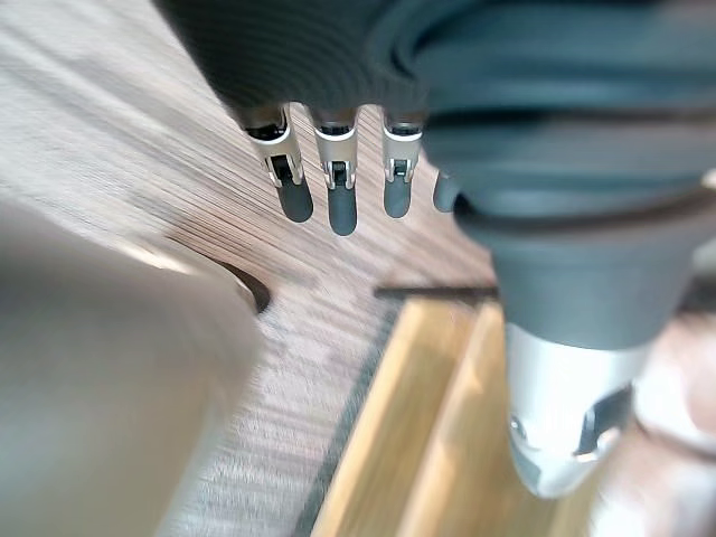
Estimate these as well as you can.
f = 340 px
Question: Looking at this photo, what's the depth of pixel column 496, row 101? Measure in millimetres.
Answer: 42

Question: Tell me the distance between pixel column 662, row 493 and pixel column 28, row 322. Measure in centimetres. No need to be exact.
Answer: 31

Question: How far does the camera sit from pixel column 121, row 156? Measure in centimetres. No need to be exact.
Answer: 46

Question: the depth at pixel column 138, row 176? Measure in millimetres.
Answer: 468

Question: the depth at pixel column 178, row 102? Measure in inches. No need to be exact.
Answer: 19

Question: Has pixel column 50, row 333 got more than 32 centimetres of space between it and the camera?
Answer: No

